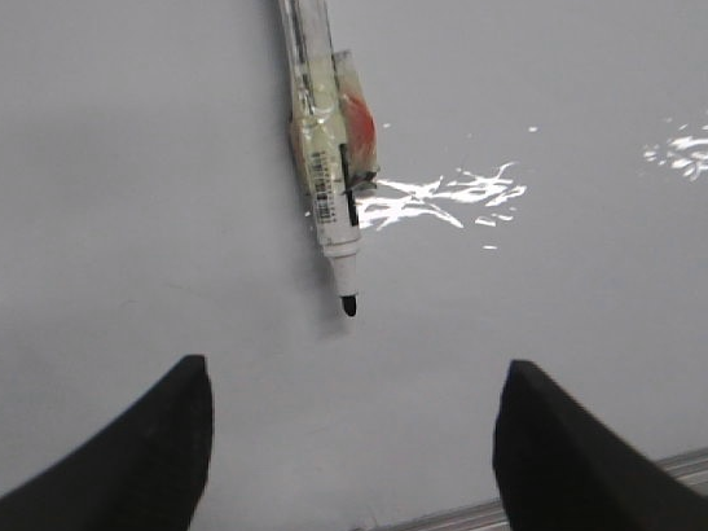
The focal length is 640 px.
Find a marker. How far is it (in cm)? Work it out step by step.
Location: (320, 131)
Endpoints: (292, 128), (344, 122)
Apparent span = sqrt((344 - 292)^2 + (128 - 122)^2) = 52 px
True span ≈ 1.8 cm
Depth = focal length * true span / apparent span = 640 * 1.8 / 52 = 22.2 cm
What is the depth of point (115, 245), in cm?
22.4
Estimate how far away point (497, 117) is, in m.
0.235
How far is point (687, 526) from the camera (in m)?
0.067
